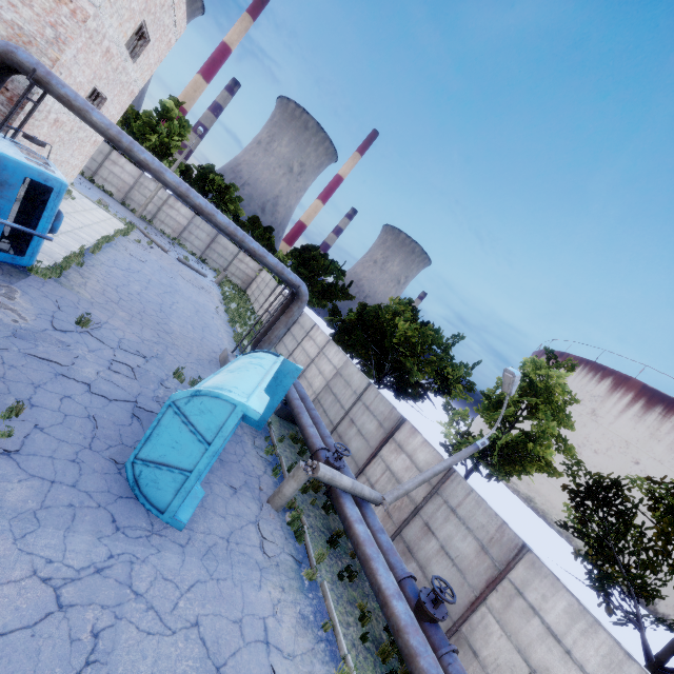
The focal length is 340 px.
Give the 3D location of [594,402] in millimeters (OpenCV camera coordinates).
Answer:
(49139, 12561, 64312)

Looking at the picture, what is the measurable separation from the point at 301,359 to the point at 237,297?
14.5m

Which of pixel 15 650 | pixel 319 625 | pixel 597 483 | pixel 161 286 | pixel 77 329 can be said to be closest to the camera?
pixel 15 650

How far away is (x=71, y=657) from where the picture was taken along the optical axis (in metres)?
4.07

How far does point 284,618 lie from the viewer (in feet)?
21.4

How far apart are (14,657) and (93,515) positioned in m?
2.08

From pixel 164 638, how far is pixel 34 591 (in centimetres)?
188

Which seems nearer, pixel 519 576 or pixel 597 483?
pixel 519 576

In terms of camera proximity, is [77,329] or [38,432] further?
[77,329]

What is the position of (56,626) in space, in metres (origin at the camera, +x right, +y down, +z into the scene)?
(-3.51, 3.62, 4.22)

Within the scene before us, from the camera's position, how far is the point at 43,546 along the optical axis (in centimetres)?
484

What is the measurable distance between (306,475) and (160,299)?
42.7ft

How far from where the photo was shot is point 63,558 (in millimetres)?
4875

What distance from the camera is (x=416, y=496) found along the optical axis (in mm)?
11555

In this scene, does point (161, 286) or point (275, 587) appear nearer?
point (275, 587)

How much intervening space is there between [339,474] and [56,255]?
1362 cm

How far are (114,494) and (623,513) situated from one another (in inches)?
535

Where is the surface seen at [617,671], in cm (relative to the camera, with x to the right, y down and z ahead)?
(554, 660, 665)

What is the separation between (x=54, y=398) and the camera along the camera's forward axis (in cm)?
720

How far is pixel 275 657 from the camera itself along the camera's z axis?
5805mm

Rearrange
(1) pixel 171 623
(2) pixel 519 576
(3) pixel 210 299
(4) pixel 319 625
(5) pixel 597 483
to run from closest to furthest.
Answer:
1. (1) pixel 171 623
2. (4) pixel 319 625
3. (2) pixel 519 576
4. (5) pixel 597 483
5. (3) pixel 210 299

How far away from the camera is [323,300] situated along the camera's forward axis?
34.4m

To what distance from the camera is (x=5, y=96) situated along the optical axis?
11023 mm
